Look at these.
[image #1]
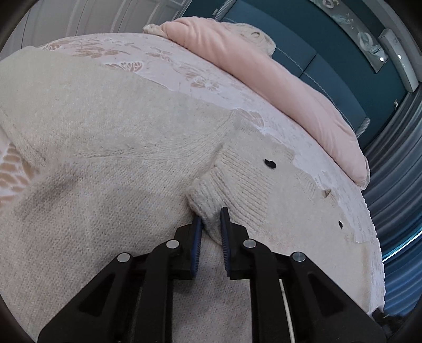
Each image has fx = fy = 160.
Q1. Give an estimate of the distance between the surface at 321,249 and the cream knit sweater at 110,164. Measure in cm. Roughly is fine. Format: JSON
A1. {"result_cm": 26}

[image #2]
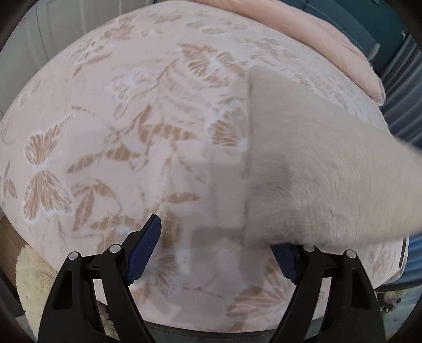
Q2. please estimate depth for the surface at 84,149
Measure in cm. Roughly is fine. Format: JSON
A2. {"result_cm": 13}

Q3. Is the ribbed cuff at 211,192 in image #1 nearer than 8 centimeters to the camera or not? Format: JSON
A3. {"result": false}

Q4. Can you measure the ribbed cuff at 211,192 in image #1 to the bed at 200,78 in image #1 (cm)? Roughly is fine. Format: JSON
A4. {"result_cm": 31}

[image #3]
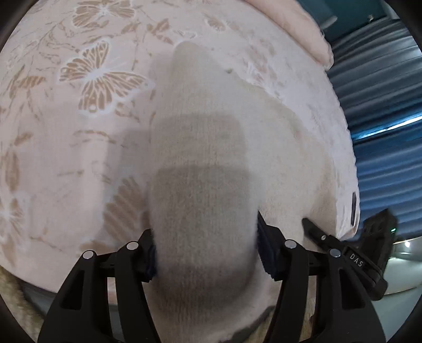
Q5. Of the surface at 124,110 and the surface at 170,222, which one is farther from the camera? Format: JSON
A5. {"result": "surface at 124,110"}

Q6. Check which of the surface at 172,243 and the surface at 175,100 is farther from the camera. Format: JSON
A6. {"result": "surface at 175,100"}

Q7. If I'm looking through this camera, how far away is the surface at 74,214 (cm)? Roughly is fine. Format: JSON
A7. {"result_cm": 9}

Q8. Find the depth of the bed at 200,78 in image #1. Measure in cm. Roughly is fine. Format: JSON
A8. {"result_cm": 33}

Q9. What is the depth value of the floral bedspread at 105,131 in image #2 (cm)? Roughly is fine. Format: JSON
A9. {"result_cm": 15}

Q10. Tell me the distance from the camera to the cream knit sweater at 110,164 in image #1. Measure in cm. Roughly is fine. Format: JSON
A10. {"result_cm": 10}

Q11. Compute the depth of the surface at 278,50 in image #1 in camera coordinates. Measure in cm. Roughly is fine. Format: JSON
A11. {"result_cm": 105}

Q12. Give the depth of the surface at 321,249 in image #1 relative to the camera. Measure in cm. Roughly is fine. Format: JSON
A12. {"result_cm": 17}

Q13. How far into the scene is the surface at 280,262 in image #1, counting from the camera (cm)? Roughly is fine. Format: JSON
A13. {"result_cm": 7}

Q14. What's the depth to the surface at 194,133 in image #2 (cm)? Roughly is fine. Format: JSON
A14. {"result_cm": 17}

